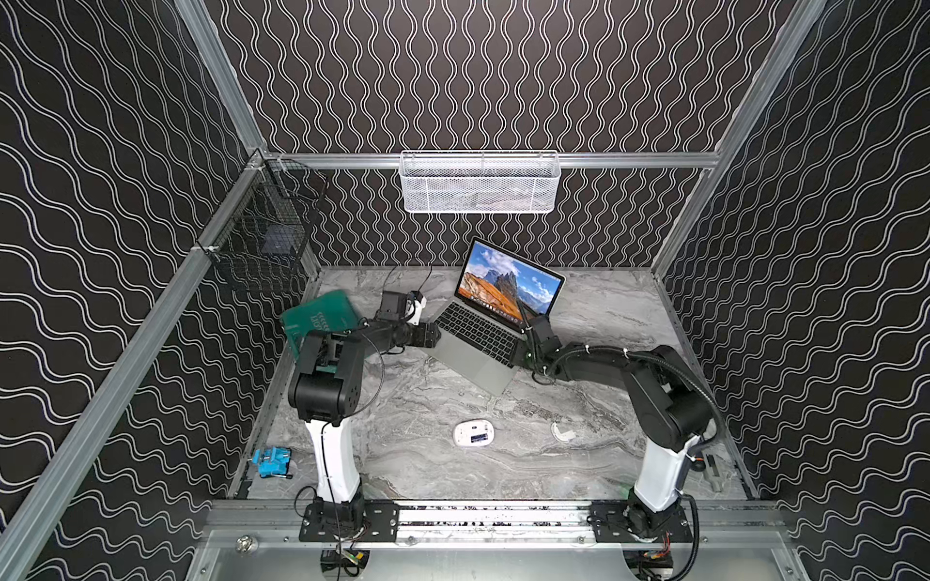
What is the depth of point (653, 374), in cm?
56.8
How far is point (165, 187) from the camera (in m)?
0.651
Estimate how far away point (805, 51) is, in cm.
72.7
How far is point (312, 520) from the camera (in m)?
0.761
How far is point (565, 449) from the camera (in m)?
0.857
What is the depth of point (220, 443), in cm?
81.1
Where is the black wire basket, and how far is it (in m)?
(267, 228), 0.990 m
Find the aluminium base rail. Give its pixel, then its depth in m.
(412, 524), 0.768 m
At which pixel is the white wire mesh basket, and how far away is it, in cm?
(467, 181), 104.2 cm
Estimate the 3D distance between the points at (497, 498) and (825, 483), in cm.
61.0
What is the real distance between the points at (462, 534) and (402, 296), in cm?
53.0
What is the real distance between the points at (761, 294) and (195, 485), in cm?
165.8
